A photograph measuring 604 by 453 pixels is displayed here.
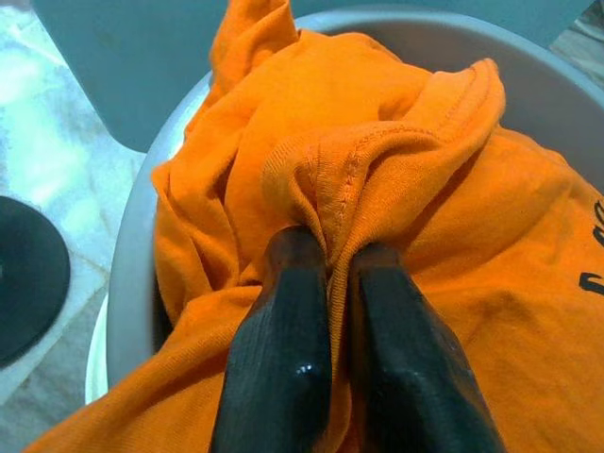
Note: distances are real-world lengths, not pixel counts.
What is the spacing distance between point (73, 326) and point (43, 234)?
166mm

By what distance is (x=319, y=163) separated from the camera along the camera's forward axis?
90 mm

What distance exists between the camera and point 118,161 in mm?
720

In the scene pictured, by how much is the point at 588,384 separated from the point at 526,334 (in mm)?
18

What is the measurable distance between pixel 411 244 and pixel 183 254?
7.3 centimetres

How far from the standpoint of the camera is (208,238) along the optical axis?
125 mm

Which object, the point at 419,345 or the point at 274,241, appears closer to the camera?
the point at 419,345

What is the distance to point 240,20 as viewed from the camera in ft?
0.483

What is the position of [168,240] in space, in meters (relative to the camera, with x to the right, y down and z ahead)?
(-0.046, 0.004, 0.128)

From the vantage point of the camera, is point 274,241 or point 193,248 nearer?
point 274,241

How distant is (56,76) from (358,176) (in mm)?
878

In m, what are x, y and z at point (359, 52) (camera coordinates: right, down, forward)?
(0.023, -0.075, 0.160)

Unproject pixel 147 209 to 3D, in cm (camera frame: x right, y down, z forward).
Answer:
(-5.5, -0.6, 13.3)

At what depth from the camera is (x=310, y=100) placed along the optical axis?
125 mm

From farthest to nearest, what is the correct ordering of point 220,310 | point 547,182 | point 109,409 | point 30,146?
1. point 30,146
2. point 547,182
3. point 220,310
4. point 109,409

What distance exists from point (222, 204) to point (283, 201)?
0.034 metres

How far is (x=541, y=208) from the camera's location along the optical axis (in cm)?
13.0

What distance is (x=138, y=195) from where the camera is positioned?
13.6cm

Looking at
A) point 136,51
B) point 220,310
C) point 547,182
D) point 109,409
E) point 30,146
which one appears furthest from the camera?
point 30,146

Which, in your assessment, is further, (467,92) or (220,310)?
(467,92)

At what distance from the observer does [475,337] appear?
10.6 cm

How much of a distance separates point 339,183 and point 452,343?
0.139 feet

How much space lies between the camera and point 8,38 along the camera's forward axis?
2.453 ft
